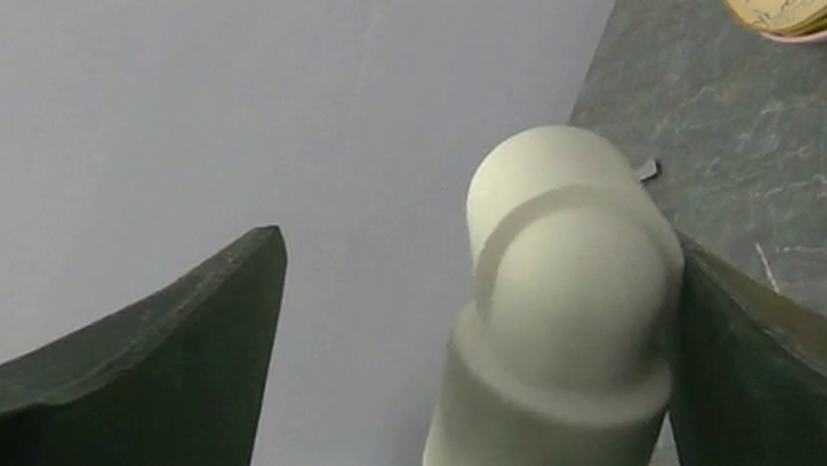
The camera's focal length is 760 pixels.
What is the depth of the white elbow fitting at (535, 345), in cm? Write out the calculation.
Physical size ≈ 3.5 cm
Edges: (453, 331), (667, 368)
Apparent size = √((667 − 453)² + (368 − 331)²) = 217 px
Depth = focal length × physical size / apparent size = 760 × 3.5 / 217 = 12.3 cm
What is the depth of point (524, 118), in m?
0.861
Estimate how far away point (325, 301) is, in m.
0.797
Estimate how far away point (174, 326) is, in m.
0.097
